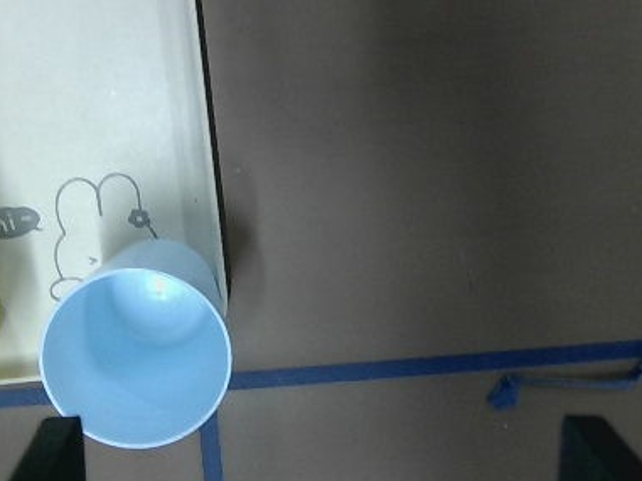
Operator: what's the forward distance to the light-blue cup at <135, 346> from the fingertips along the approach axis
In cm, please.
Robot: 21.6 cm
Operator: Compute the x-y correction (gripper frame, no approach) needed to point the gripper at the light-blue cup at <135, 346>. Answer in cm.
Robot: 7.9 cm to the left, 6.3 cm down
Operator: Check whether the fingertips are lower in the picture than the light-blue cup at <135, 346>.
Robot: yes
